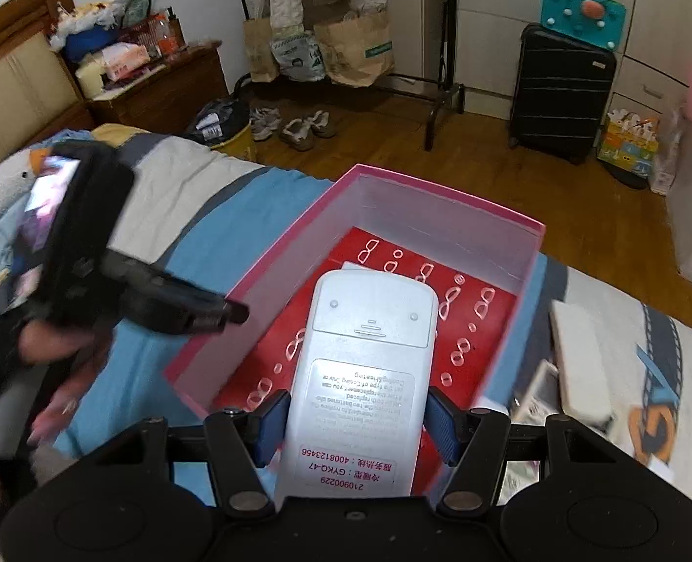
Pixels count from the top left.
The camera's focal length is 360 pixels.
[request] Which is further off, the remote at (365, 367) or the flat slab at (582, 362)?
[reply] the flat slab
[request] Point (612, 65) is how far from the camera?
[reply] about 84.8 centimetres
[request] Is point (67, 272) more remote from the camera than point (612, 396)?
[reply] no
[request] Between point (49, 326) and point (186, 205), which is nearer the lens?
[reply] point (49, 326)
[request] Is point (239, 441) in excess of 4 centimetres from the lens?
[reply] yes
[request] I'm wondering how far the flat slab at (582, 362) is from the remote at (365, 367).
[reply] about 27.6 centimetres
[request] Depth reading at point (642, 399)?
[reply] about 27.1 centimetres
